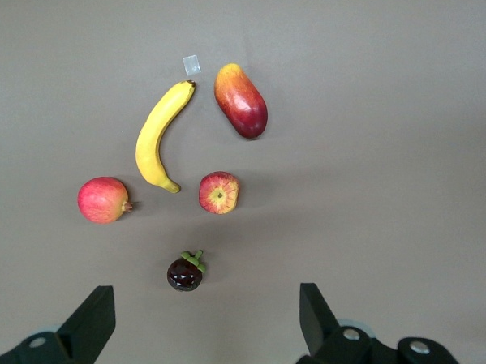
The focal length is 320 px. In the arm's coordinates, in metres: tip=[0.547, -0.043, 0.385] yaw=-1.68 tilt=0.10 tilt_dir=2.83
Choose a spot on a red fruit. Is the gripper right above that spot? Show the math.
Red fruit: at (220, 186)
Going straight down, the gripper lands at: (227, 166)
Offset right in the picture: about -0.011 m
Offset up in the picture: about -0.022 m
Picture right, in the arm's axes = (cos(yaw), sin(yaw)) = (cos(-1.68), sin(-1.68)) = (-0.109, -0.994)
Picture up, in the arm's axes = (-sin(yaw), cos(yaw)) = (0.994, -0.109)
Move = offset right * picture right + offset up * picture up = -0.011 * (-0.109, -0.994) + (-0.022) * (0.994, -0.109) = (-0.021, 0.013) m
Target = tip + move = (0.547, -0.043) + (-0.021, 0.013) = (0.526, -0.030) m
Length of the move = sqrt((-0.021)^2 + 0.013^2) = 0.025 m
Lined up (within 0.02 m)? 0.025 >= 0.02, so no
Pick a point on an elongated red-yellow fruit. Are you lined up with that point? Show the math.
Elongated red-yellow fruit: at (238, 96)
Going straight down, the gripper lands at: (227, 166)
Offset right in the picture: about 0.020 m
Offset up in the picture: about 0.115 m
Picture right, in the arm's axes = (cos(yaw), sin(yaw)) = (cos(-1.68), sin(-1.68)) = (-0.109, -0.994)
Picture up, in the arm's axes = (-sin(yaw), cos(yaw)) = (0.994, -0.109)
Move = offset right * picture right + offset up * picture up = 0.020 * (-0.109, -0.994) + 0.115 * (0.994, -0.109) = (0.112, -0.032) m
Target = tip + move = (0.547, -0.043) + (0.112, -0.032) = (0.659, -0.075) m
Length of the move = sqrt(0.112^2 + (-0.032)^2) = 0.116 m
Lined up (within 0.02 m)? 0.116 >= 0.02, so no
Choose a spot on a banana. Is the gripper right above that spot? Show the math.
Banana: at (178, 96)
Going straight down, the gripper lands at: (227, 166)
Offset right in the picture: about -0.073 m
Offset up in the picture: about 0.119 m
Picture right, in the arm's axes = (cos(yaw), sin(yaw)) = (cos(-1.68), sin(-1.68)) = (-0.109, -0.994)
Picture up, in the arm's axes = (-sin(yaw), cos(yaw)) = (0.994, -0.109)
Move = offset right * picture right + offset up * picture up = -0.073 * (-0.109, -0.994) + 0.119 * (0.994, -0.109) = (0.126, 0.060) m
Target = tip + move = (0.547, -0.043) + (0.126, 0.060) = (0.673, 0.017) m
Length of the move = sqrt(0.126^2 + 0.060^2) = 0.140 m
Lined up (within 0.02 m)? 0.140 >= 0.02, so no
